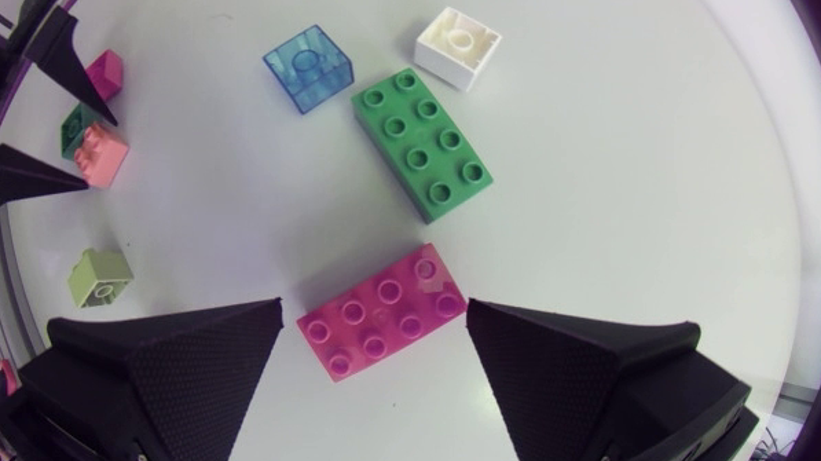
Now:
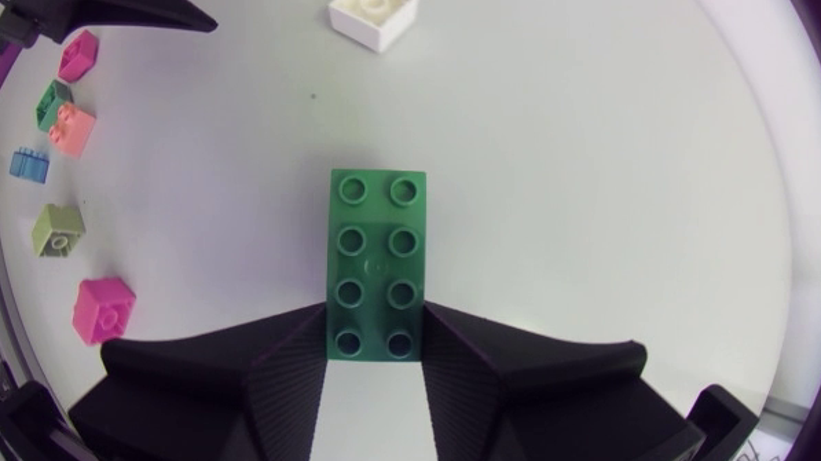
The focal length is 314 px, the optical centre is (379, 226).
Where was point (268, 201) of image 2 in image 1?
[367, 248]
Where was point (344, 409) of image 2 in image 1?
[443, 439]
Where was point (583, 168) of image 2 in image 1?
[638, 199]
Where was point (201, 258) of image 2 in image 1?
[290, 309]
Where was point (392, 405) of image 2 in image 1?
[486, 429]
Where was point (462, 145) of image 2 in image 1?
[546, 186]
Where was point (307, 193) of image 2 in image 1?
[408, 239]
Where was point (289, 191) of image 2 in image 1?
[389, 238]
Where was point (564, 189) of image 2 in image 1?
[625, 220]
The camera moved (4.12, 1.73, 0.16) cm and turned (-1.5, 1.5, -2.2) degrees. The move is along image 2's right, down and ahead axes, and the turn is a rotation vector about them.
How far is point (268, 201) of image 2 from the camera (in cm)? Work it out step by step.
In image 1: (367, 248)
Lens distortion: small
Corrected for the turn = (367, 248) rotated by (1.5, -1.5, 2.2) degrees = (358, 239)
Parallax in x = 358 − 268 = 90 px
Pixels from centre = 358 − 379 = -21 px
Depth = (focal length × move right − pixels from centre × move ahead) / parallax = (314 × 4.12 − (-21) × 0.16) / 90 = (1293.68 − (-3.36)) / 90 = 1297.04 / 90 = 14.4 cm
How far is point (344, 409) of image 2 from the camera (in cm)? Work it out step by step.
In image 1: (443, 439)
Lens distortion: too large to triangulate
Depth ≈ 13.1 cm
